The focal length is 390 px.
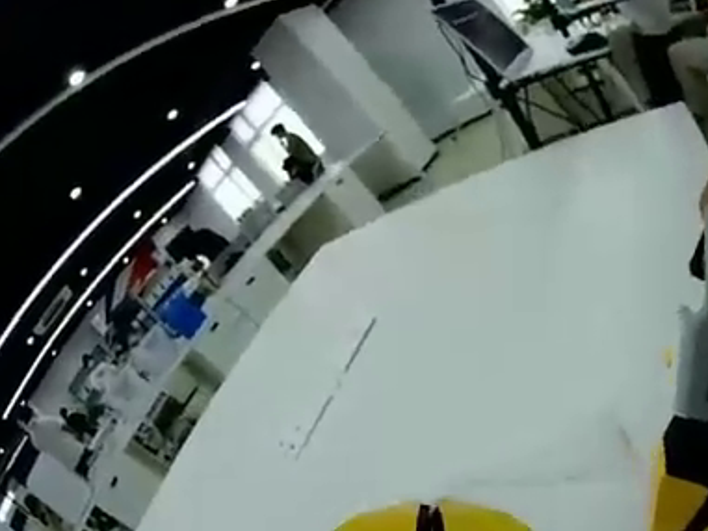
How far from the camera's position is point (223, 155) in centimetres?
661.0

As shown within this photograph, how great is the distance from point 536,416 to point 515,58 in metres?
0.91

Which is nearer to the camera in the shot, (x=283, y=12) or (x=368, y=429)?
(x=368, y=429)

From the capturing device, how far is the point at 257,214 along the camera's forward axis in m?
4.69

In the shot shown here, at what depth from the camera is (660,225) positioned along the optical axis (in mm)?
356

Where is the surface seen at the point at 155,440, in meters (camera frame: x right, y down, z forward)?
(-2.246, 1.772, 3.593)

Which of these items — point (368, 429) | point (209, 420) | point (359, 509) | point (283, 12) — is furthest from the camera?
point (283, 12)

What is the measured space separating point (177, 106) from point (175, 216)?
8.082ft

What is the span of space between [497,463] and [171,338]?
8.121 feet

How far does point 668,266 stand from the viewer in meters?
0.31

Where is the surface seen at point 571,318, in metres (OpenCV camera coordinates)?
(0.226, 0.051, 0.364)

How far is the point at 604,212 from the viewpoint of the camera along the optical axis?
450 millimetres

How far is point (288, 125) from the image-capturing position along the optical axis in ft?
18.66

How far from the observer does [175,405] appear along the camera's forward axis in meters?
3.93

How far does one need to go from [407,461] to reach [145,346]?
2.38m

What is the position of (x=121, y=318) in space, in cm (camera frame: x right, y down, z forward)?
(-365.3, 66.6, 534.2)

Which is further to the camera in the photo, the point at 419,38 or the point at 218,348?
the point at 419,38

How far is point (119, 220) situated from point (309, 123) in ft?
12.39

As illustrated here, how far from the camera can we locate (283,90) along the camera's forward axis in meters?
4.82

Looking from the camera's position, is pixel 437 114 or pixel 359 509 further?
pixel 437 114

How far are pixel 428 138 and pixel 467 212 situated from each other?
443.8 cm

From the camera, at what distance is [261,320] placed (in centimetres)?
257.5

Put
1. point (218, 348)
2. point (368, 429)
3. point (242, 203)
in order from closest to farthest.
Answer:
point (368, 429)
point (218, 348)
point (242, 203)
